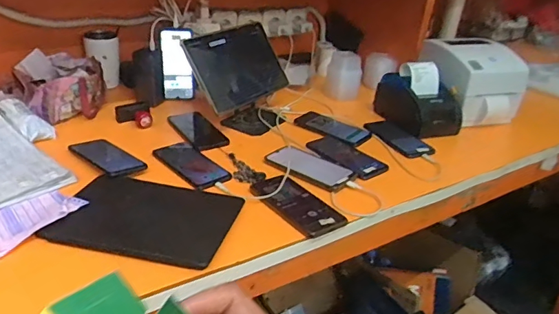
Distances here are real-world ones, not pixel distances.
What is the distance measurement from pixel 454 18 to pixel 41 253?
1.669 metres

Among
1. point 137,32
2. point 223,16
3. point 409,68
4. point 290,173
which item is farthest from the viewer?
point 223,16

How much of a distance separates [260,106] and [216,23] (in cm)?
31.0

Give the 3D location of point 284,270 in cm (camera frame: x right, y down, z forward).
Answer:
(0.8, 16.9, 70.0)

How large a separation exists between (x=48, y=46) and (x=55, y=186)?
51.0 cm

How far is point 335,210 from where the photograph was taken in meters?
0.766

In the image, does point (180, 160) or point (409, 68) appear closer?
point (180, 160)

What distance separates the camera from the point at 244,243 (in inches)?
27.23

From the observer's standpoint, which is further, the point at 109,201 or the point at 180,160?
the point at 180,160

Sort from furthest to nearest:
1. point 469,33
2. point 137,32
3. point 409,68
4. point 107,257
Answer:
point 469,33, point 137,32, point 409,68, point 107,257

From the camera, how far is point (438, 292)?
124.5 centimetres

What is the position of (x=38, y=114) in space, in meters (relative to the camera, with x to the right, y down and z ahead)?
(-0.496, -0.087, 0.966)

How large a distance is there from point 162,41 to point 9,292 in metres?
0.710

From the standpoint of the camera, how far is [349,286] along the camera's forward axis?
121.3cm

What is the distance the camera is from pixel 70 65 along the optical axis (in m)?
1.026

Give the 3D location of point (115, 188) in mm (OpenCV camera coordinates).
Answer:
(-266, 51, 763)

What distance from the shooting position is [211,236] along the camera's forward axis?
676 mm

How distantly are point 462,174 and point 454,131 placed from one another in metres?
0.142

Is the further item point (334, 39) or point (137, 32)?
point (334, 39)

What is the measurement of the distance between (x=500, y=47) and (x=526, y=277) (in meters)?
0.827

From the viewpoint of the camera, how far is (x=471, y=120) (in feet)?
3.456

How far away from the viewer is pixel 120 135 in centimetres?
99.9

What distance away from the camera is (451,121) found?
1042mm
